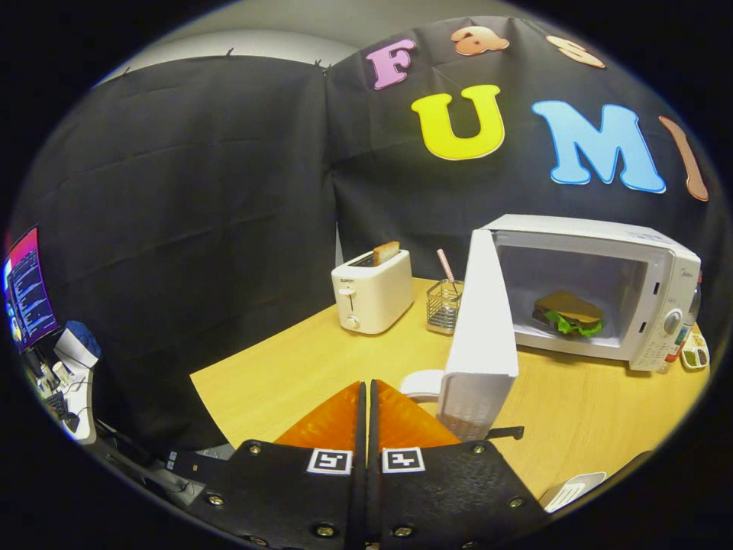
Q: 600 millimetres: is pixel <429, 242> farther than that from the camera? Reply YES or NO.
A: YES
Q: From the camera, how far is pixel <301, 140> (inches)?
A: 34.9 inches
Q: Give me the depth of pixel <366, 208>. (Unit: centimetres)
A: 97.4 centimetres
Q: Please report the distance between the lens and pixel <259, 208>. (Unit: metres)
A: 0.830 metres
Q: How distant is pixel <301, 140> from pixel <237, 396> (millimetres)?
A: 1042 millimetres
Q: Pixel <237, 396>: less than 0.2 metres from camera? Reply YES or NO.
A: NO
